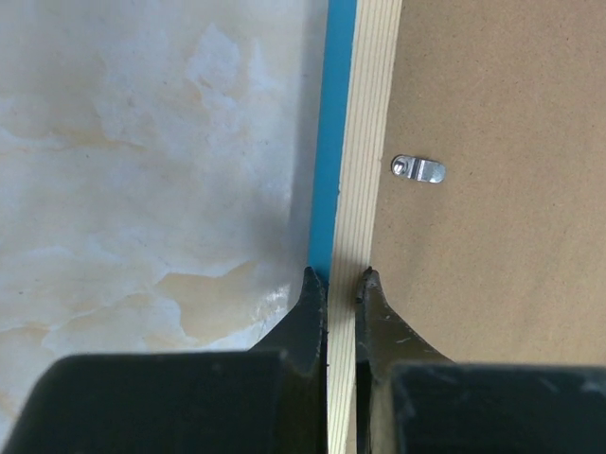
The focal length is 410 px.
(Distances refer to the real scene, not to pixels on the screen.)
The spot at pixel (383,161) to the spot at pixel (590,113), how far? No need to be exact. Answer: About 11 centimetres.
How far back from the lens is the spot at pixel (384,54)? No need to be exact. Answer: It's about 13 centimetres away.
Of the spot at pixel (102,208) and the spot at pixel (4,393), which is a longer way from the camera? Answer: Probably the spot at pixel (102,208).
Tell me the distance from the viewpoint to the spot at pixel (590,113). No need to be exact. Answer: About 18 centimetres from the camera.
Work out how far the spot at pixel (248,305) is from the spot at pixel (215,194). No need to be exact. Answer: Somewhere around 4 centimetres.
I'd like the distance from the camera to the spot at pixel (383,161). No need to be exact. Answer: That's 15 centimetres.
